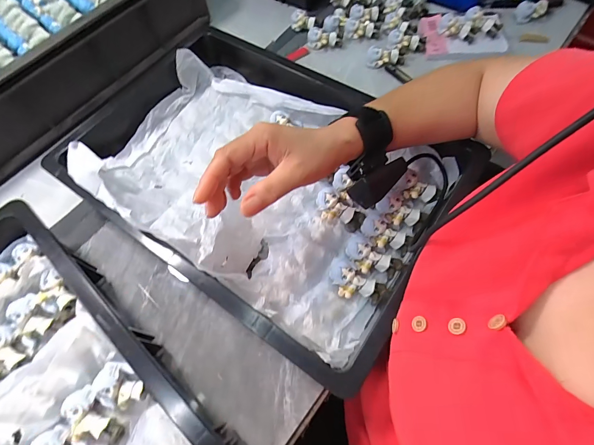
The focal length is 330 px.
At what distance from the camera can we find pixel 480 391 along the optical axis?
191 mm

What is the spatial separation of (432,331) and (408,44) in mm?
457

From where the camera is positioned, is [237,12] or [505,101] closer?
[505,101]

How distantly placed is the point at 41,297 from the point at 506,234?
449 mm

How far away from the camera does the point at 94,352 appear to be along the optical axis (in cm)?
33.3

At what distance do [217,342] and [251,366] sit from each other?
0.048 metres

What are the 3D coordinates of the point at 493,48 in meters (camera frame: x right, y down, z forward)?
(0.311, -0.277, 0.517)

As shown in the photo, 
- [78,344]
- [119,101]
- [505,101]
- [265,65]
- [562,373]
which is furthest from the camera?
[265,65]

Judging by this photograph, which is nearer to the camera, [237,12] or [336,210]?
[336,210]

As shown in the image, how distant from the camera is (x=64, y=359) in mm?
325

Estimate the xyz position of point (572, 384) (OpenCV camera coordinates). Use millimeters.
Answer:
(142, 84, 169)

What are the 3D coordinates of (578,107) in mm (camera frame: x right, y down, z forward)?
(199, -82, 230)

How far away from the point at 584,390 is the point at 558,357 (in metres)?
0.020

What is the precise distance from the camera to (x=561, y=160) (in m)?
0.202

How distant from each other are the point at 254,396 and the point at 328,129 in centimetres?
29.3

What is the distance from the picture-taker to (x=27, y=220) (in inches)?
14.16

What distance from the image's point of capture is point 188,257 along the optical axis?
0.318 meters

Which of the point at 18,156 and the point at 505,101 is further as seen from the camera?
the point at 18,156

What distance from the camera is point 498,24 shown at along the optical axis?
49.2 centimetres

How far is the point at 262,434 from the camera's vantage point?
34.0 centimetres

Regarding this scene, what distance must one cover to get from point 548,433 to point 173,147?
1.560ft

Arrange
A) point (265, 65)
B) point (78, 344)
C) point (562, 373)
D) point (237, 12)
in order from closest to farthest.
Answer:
point (562, 373)
point (78, 344)
point (265, 65)
point (237, 12)

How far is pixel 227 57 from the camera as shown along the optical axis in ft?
1.635
